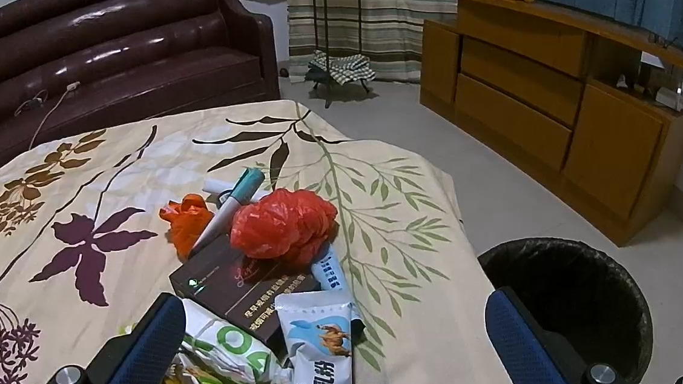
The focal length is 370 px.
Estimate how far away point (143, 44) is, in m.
1.783
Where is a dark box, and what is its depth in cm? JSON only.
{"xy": [239, 288], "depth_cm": 22.1}
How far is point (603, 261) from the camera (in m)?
0.369
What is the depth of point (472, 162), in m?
1.522
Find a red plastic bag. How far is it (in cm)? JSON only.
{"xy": [290, 225], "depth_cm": 22.5}
